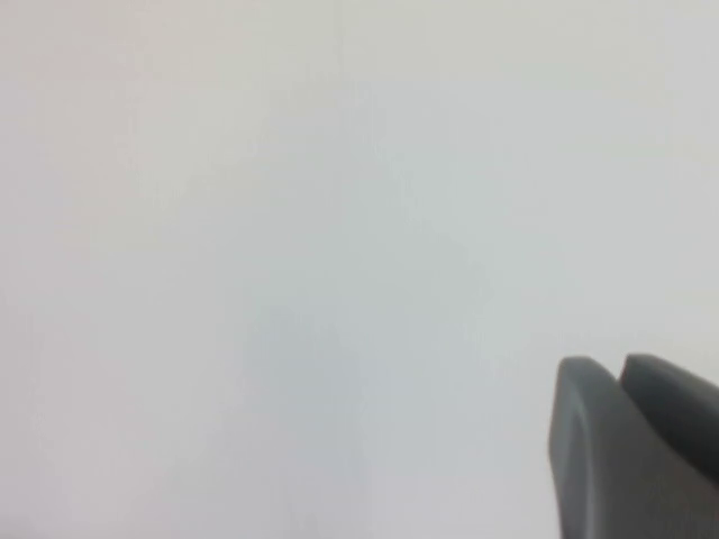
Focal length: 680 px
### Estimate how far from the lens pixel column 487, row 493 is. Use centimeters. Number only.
51.3

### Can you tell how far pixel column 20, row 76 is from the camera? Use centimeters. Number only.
52.4

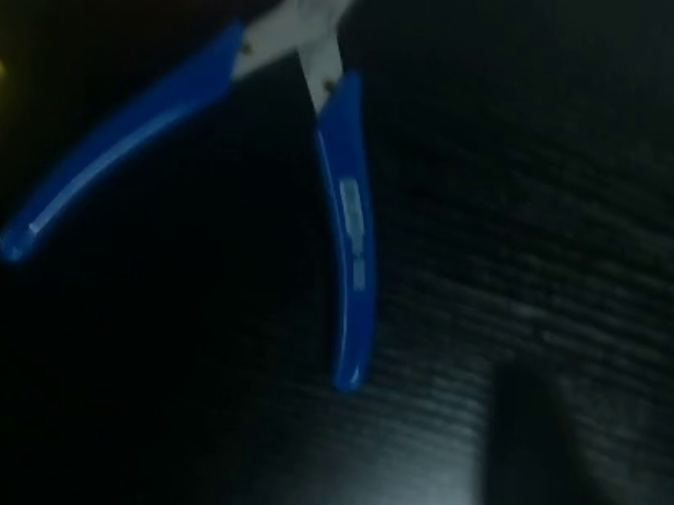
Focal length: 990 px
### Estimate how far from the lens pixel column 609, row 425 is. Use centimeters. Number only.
29.4

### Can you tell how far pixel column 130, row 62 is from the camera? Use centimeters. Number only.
27.0

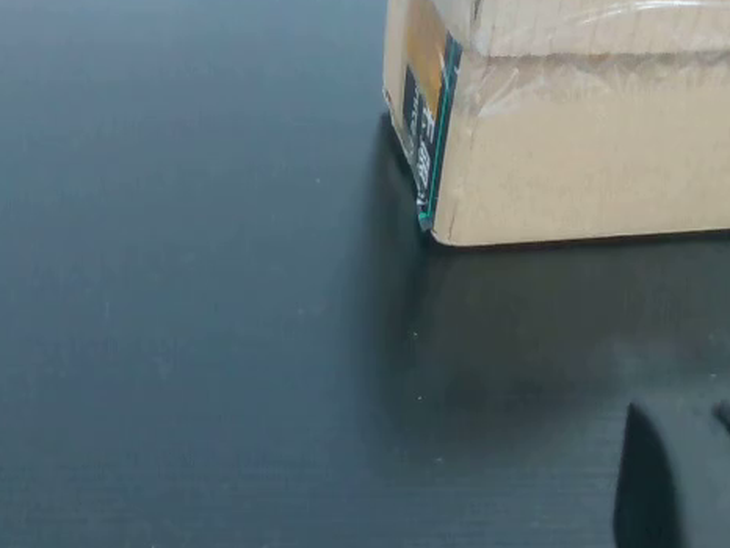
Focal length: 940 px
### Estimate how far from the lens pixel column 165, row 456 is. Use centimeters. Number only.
27.5

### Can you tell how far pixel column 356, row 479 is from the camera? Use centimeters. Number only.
27.2

